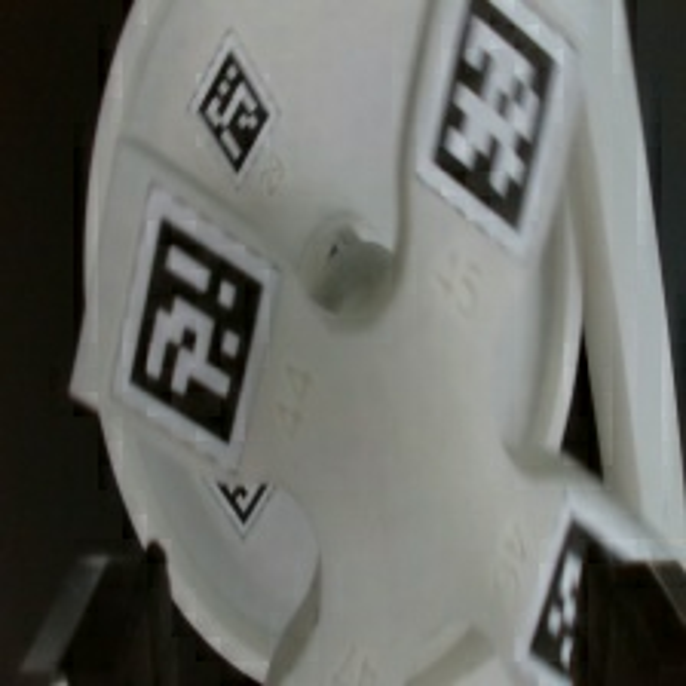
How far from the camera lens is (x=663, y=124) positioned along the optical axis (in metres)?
0.217

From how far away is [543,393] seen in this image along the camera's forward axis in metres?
0.224

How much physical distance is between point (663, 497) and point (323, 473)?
184 millimetres

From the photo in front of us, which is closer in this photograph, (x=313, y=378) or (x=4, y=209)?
(x=313, y=378)

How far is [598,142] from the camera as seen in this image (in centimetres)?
19.7

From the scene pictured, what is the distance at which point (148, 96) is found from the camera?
19.0cm

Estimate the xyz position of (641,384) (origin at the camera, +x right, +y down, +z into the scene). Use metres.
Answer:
(0.125, 0.011, 0.208)

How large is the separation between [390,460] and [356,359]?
0.60 inches

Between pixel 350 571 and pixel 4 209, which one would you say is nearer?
pixel 350 571

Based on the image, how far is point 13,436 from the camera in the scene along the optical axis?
208 millimetres

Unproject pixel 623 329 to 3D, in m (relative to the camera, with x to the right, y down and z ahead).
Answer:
(0.117, -0.002, 0.206)

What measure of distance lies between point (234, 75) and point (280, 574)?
127 millimetres

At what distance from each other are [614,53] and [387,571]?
0.155m

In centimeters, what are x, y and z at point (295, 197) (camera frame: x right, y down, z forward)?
(-2.2, -3.3, 20.5)

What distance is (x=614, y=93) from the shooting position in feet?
0.628

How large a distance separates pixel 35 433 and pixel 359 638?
0.553 ft

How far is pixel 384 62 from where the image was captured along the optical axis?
203mm

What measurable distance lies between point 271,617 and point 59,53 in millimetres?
160

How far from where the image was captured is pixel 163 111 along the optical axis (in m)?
0.194

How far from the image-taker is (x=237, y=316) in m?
0.099
